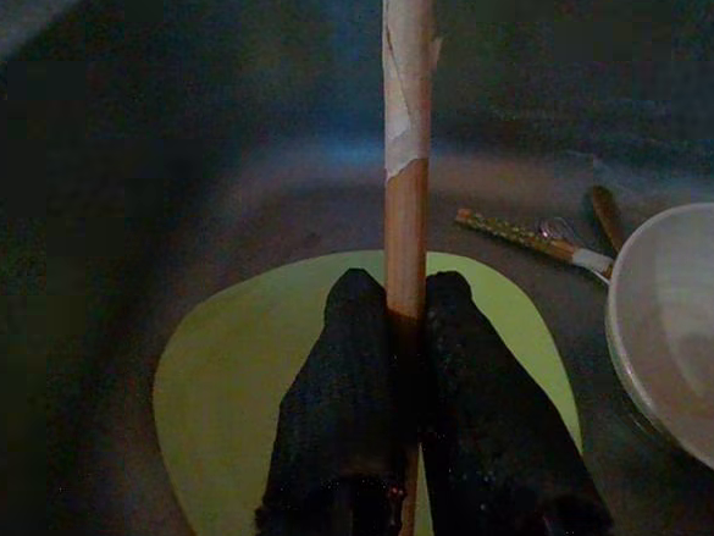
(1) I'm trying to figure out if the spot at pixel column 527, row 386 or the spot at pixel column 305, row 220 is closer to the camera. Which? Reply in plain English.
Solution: Between the spot at pixel column 305, row 220 and the spot at pixel column 527, row 386, the nearer to the camera turns out to be the spot at pixel column 527, row 386.
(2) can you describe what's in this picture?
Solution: a dark gripper holds an upright wooden stick with pale wrapping on its upper part, above a yellow-green mat on a dark surface, with a whitish bowl and some thin utensil-like items off to the right.
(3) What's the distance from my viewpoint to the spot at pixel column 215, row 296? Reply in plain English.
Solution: Seen from the camera, the spot at pixel column 215, row 296 lies at a depth of 30.3 centimeters.
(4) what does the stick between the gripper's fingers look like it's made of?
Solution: it looks like wood, with some pale paper or tape around the upper part.
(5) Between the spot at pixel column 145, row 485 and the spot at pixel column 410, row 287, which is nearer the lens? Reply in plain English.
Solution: From the camera's viewpoint, the closer of the spot at pixel column 410, row 287 and the spot at pixel column 145, row 485 is the spot at pixel column 410, row 287.
